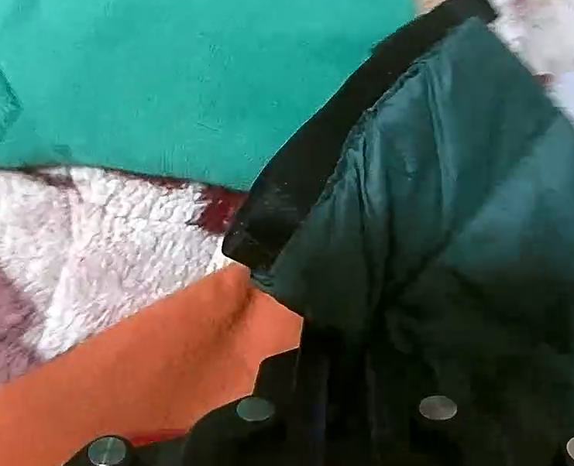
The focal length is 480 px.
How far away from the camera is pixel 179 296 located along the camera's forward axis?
0.460ft

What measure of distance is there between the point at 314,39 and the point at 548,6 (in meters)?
0.17

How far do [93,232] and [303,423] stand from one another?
9.4 cm

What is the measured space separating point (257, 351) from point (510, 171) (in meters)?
0.10

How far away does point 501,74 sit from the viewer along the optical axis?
13.7 cm

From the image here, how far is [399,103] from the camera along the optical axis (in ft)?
0.41

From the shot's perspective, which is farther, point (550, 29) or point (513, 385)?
point (550, 29)

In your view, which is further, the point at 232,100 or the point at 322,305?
the point at 232,100

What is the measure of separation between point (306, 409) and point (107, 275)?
0.08 metres

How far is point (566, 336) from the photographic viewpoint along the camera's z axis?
134 millimetres

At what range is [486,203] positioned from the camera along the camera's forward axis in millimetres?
134

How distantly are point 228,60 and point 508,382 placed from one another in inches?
5.43

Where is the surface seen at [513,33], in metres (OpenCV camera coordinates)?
(0.134, -0.119, 0.245)

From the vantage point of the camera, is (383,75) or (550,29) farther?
(550,29)

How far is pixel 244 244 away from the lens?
4.88 inches

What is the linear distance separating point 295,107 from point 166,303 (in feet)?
0.25

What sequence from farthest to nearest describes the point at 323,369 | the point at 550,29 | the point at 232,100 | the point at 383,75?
1. the point at 550,29
2. the point at 232,100
3. the point at 383,75
4. the point at 323,369

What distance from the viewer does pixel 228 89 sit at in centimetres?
15.1

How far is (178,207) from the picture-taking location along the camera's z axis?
14.9 cm

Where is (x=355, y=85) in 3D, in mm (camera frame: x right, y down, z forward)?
(19, -41, 128)

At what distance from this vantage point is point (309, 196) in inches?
4.71

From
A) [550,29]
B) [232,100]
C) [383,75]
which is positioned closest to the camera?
[383,75]

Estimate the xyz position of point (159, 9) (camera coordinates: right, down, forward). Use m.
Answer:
(-0.046, -0.076, 0.149)
